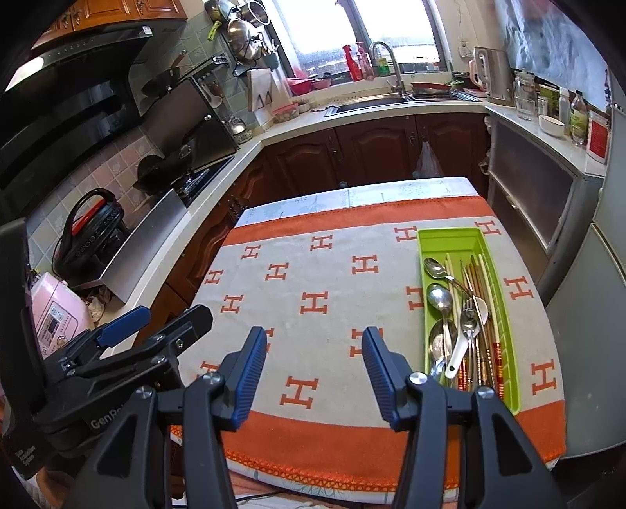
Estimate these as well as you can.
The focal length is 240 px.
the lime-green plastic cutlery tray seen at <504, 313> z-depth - 0.228 meters
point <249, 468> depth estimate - 0.233 meters
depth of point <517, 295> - 0.272 meters
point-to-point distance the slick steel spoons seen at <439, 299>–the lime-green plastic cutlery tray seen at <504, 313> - 0.101 meters
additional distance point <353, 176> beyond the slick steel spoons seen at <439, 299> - 0.778 meters
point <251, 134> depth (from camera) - 1.106 meters
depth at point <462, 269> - 0.338 meters
